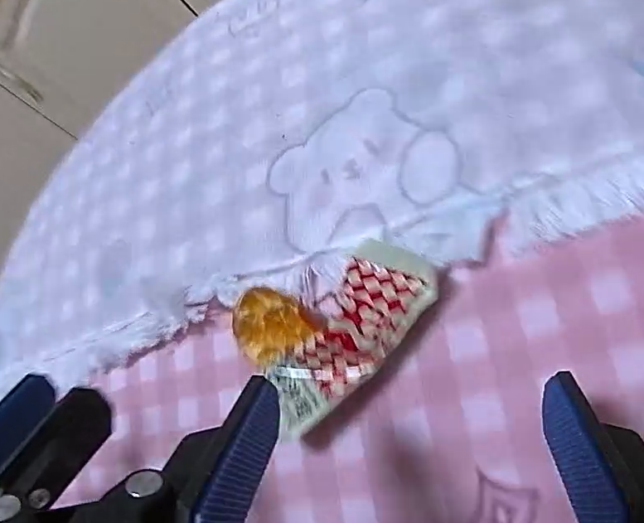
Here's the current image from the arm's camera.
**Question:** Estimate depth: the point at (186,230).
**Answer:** about 24.0 centimeters

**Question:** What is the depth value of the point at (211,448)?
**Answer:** about 9.3 centimeters

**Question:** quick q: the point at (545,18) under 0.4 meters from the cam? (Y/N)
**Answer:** Y

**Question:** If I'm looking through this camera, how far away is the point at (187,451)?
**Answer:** about 9.3 centimeters

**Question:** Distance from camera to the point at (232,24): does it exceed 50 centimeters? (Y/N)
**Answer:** N

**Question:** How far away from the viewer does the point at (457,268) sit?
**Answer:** about 16.6 centimeters

